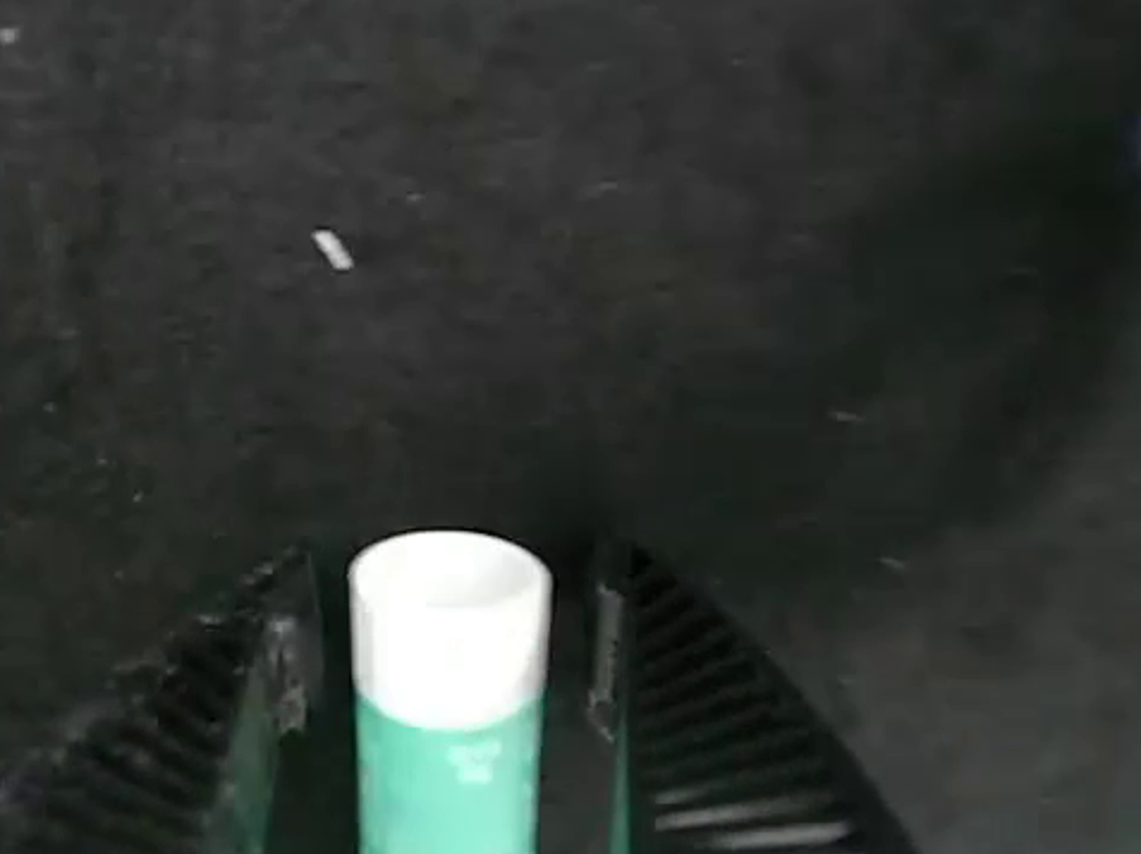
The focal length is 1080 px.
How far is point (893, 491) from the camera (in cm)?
13.2
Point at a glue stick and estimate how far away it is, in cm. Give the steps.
Position in the image: (450, 773)
Endpoints: (360, 782), (537, 782)
Size in the image = 537 − 360 = 177 px
Physical size ≈ 2.0 cm
Depth = focal length × physical size ÷ size in the image = 1080 × 2.0 ÷ 177 = 12.2 cm
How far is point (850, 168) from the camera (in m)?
0.116
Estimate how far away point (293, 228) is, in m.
0.109
